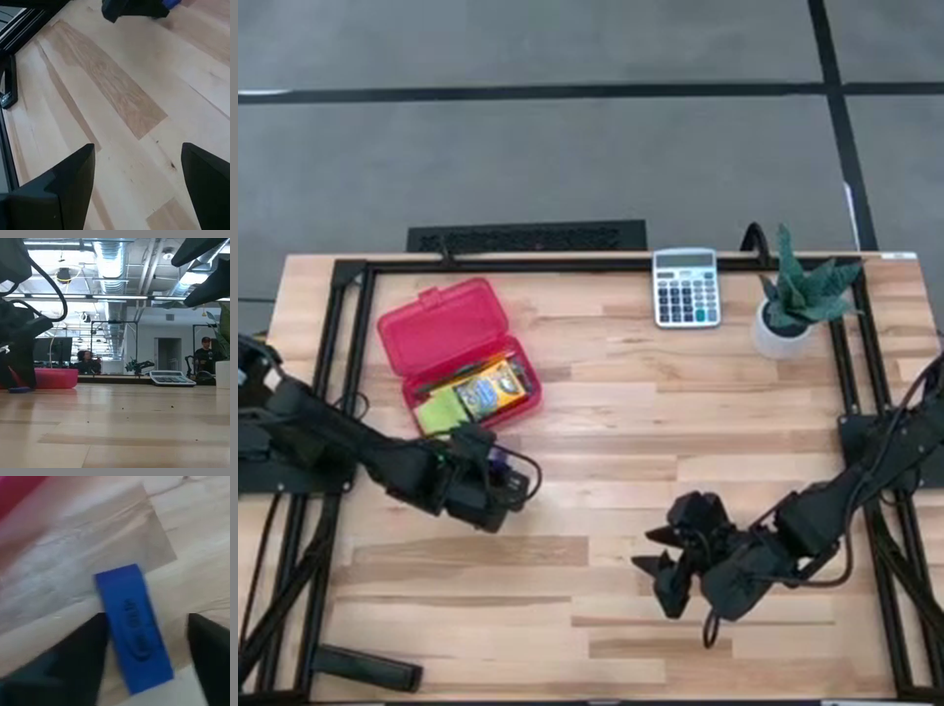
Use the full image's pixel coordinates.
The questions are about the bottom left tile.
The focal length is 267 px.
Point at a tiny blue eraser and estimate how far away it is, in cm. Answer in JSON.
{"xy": [133, 627], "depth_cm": 9.1}
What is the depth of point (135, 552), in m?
0.103
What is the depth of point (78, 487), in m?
0.103
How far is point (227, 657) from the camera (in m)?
0.072
